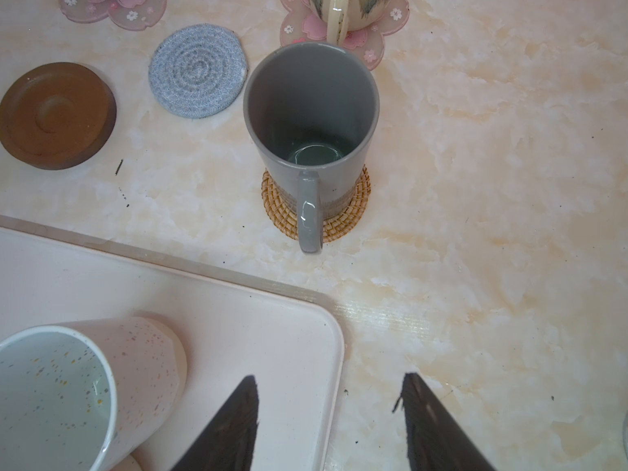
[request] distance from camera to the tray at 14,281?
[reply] 25.1 centimeters
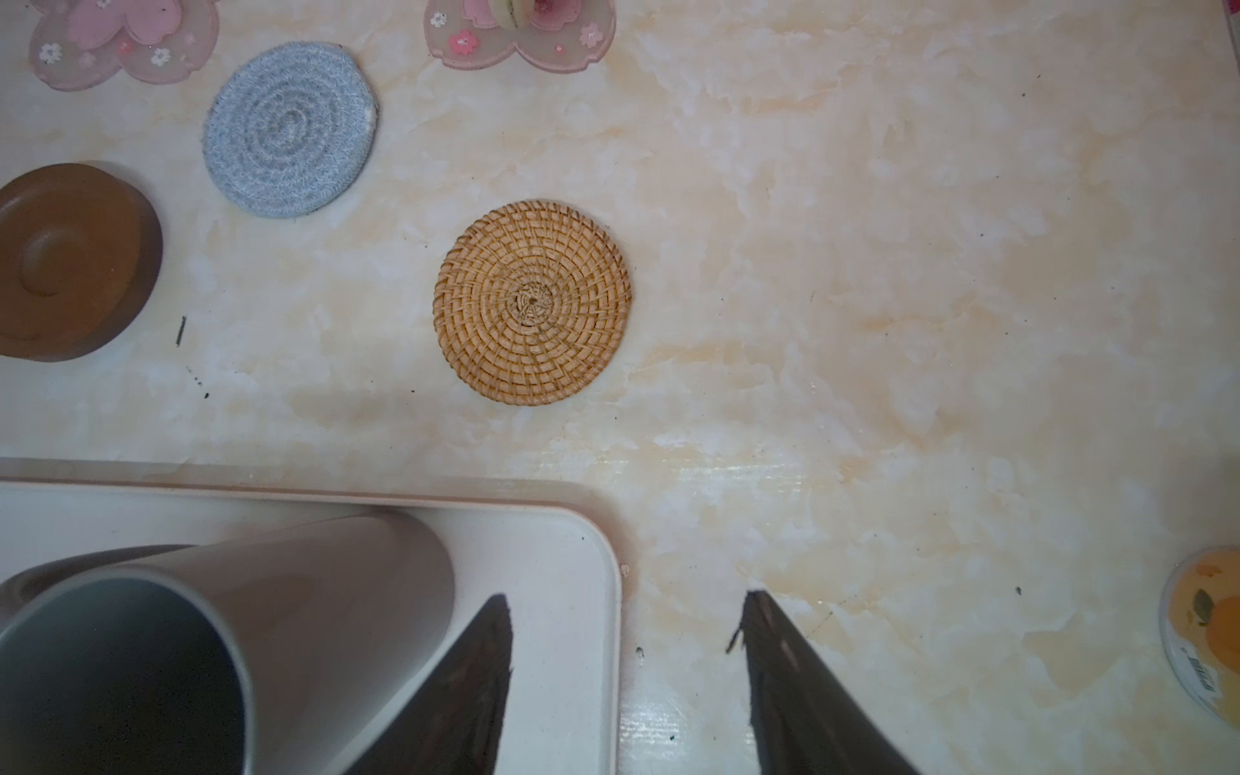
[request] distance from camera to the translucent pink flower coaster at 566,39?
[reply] 26.8 centimeters
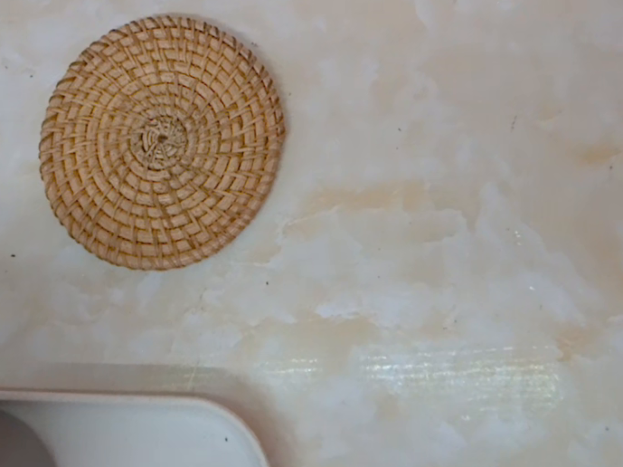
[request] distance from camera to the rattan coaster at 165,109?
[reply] 26.8 centimeters
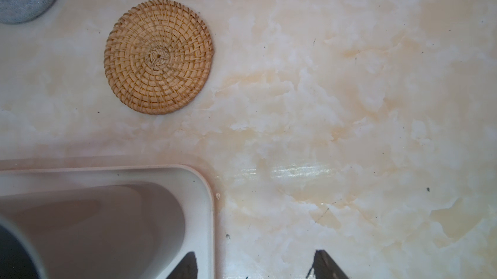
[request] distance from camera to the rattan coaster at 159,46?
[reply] 19.3 centimeters
